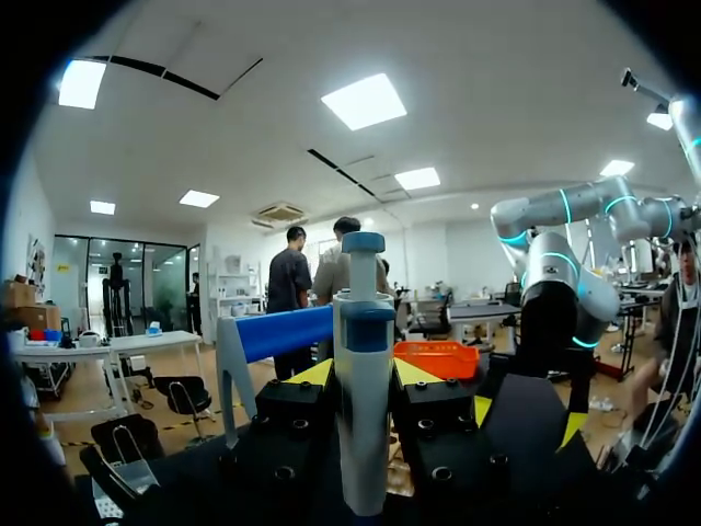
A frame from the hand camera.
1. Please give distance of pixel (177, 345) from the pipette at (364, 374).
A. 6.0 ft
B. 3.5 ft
A. 6.0 ft
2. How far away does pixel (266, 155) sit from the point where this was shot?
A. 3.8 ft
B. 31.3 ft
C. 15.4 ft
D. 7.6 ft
D. 7.6 ft
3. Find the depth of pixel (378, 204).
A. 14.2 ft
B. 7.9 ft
A. 14.2 ft
